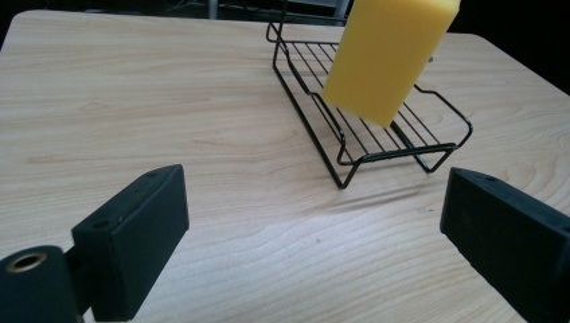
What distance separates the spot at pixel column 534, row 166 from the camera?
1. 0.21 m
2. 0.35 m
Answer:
2
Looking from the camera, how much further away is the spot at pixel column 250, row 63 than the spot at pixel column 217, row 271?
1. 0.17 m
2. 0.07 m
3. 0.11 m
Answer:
1
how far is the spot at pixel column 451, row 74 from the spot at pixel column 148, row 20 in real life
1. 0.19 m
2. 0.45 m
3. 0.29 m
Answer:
2
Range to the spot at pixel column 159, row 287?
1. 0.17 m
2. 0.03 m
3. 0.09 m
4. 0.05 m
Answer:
1
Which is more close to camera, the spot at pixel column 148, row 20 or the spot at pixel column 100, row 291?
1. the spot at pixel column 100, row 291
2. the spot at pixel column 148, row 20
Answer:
1
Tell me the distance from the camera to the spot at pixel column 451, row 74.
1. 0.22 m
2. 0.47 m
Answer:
2
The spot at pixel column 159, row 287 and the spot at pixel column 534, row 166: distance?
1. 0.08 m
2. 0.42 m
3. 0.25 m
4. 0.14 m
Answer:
2
